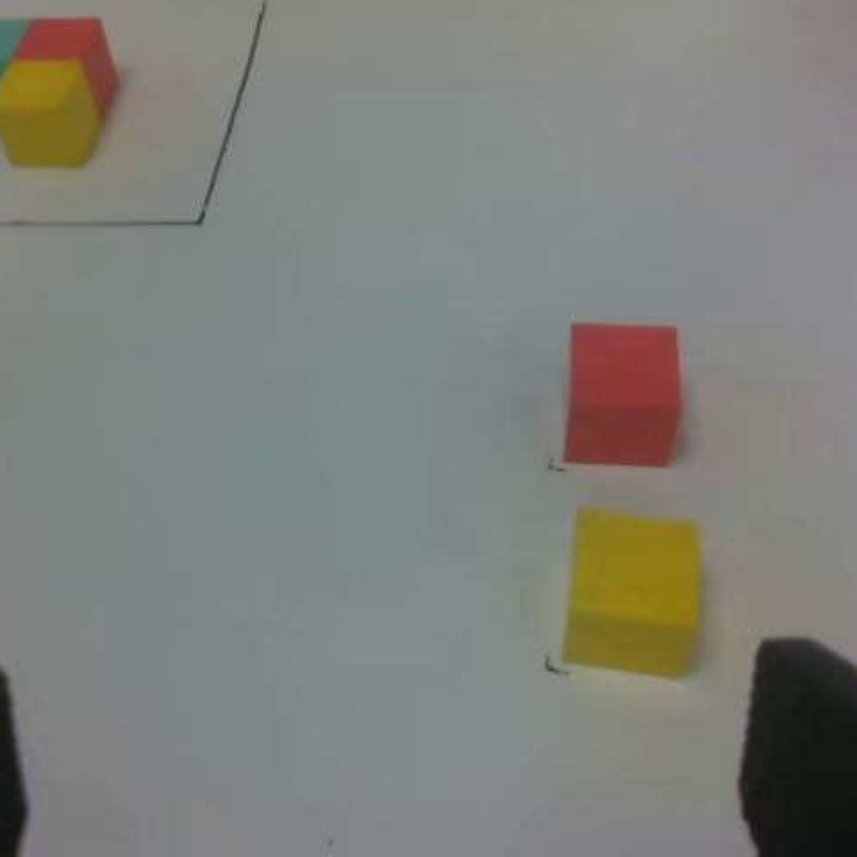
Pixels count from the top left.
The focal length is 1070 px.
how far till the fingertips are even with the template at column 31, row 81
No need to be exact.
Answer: 42 cm.
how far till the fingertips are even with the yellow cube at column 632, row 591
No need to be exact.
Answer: 18 cm.
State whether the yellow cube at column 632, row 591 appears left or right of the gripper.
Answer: Right.
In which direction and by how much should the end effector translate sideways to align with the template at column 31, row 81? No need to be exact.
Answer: Left 14 cm.
